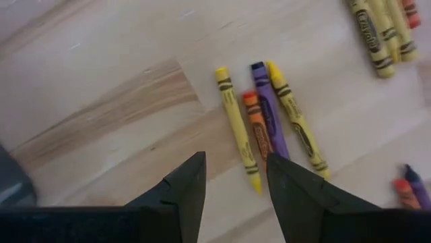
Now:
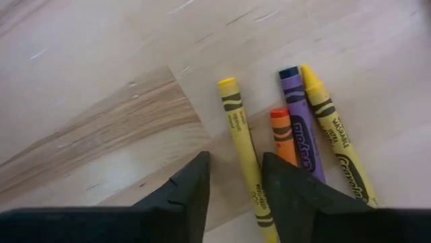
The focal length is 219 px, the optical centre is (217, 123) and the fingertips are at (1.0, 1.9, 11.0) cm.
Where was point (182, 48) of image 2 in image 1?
[186, 45]
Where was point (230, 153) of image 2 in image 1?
[222, 122]
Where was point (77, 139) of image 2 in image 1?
[103, 113]
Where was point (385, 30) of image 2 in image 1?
[324, 36]
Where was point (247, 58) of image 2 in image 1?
[232, 53]
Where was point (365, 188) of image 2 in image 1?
[311, 146]
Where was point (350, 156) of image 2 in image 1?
[301, 124]
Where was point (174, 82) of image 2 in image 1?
[180, 69]
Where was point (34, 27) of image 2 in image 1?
[73, 25]
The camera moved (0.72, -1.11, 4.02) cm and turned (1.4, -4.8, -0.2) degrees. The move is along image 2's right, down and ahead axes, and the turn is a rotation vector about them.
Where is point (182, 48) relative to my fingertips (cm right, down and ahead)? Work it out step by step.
Match in image 1: (186, 45)
Lens distortion: small
Without the rotation = (186, 45) rotated by (-1.4, 4.8, 0.2) degrees = (205, 52)
Disparity in x = 205 - 182 = 23 px
Pixels from centre = 205 - 217 = -12 px
Depth = (focal length × move right - pixels from centre × move ahead) / disparity = (219 × 0.72 - (-12) × 4.02) / 23 = (157.68 - (-48.24)) / 23 = 205.92 / 23 = 9.0 cm
Right of the camera = (x - centre x) × depth / focal length = (182 - 217) × 9.0 / 219 = -1.4 cm
Down from the camera = (y - centre y) × depth / focal length = (48 - 123) × 9.0 / 219 = -3.1 cm
Offset = (right, down, depth) - fingertips = (-1.4, -3.1, 9.0) - (1.0, 1.9, 11.0) = (-2.4, -5.0, -2.0) cm
Between the fingers? no
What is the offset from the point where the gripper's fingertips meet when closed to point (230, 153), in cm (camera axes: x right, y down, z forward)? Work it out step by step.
Match in image 1: (222, 122)
Lens distortion: small
Without the rotation = (222, 122) rotated by (-1.4, 4.8, 0.2) degrees = (240, 127)
Disparity in y = 127 - 153 = -26 px
Pixels from centre = 127 - 123 = 4 px
Depth = (focal length × move down - pixels from centre × move ahead) / disparity = (219 × (-1.11) - 4 × 4.02) / (-26) = (-243.09 - 16.08) / (-26) = -259.17 / (-26) = 10.0 cm
Right of the camera = (x - centre x) × depth / focal length = (230 - 217) × 10.0 / 219 = 0.6 cm
Down from the camera = (y - centre y) × depth / focal length = (153 - 123) × 10.0 / 219 = 1.4 cm
Offset = (right, down, depth) - fingertips = (0.6, 1.4, 10.0) - (1.0, 1.9, 11.0) = (-0.4, -0.5, -1.0) cm
Between the fingers? yes
